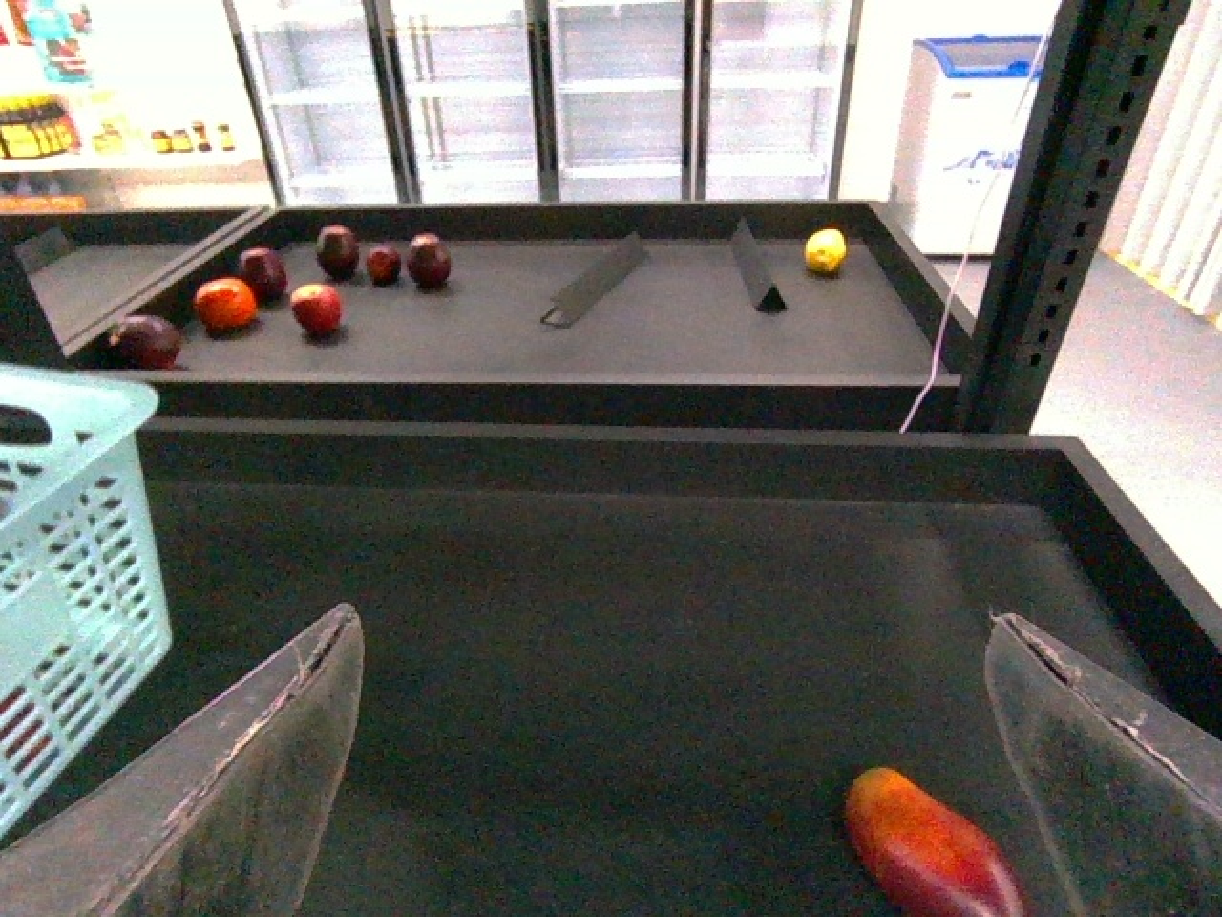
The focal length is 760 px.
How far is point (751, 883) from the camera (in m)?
0.46
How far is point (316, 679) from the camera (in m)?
0.08
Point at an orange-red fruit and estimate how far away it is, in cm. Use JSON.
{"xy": [934, 853], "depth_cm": 42.9}
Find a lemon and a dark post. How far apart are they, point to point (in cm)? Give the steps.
Lemon: at (823, 249), depth ≈ 130.2 cm
Dark post: at (1072, 209), depth ≈ 64.9 cm
Gap in the image plane ≈ 15.6 cm
Depth gap = 130.2 − 64.9 = 65.3 cm
Straight-line distance = √(gap in the image plane² + depth gap²) = √(15.6² + 65.3²) = 67.1 cm
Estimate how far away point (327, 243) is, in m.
1.34
